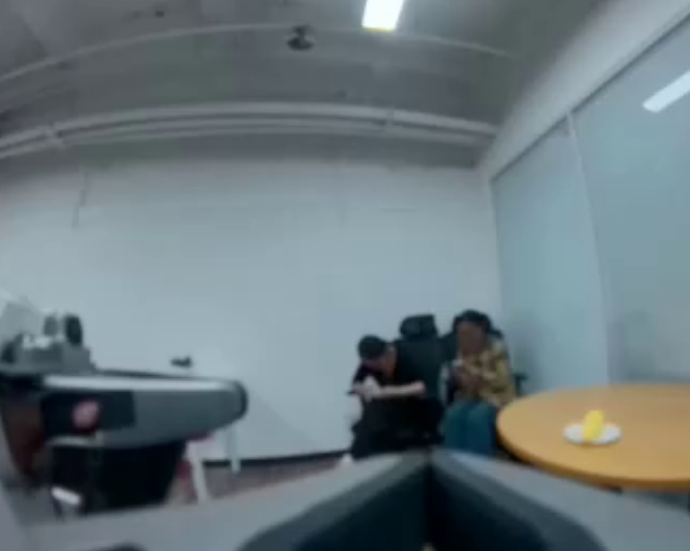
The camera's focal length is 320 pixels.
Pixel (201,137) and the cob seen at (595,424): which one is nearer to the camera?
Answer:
cob seen at (595,424)
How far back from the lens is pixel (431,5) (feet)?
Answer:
6.9
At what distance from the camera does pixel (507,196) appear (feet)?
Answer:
8.0
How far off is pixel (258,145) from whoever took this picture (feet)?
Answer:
9.9
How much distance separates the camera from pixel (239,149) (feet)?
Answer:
9.9
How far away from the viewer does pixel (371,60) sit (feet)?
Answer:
8.2
